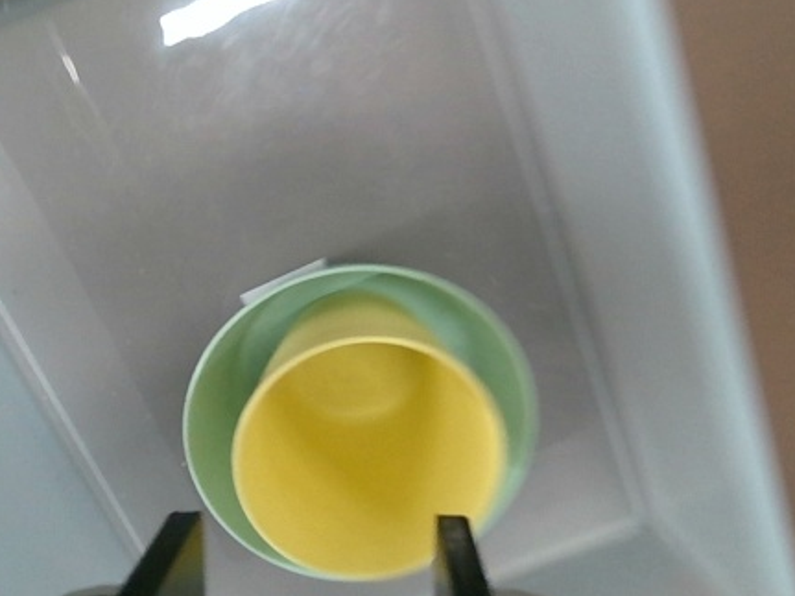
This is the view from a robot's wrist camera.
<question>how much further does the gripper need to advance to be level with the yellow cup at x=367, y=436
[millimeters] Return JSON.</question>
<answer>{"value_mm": 94}</answer>
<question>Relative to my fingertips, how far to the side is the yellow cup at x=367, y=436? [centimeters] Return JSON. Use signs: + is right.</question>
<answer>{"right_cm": 1.2}</answer>
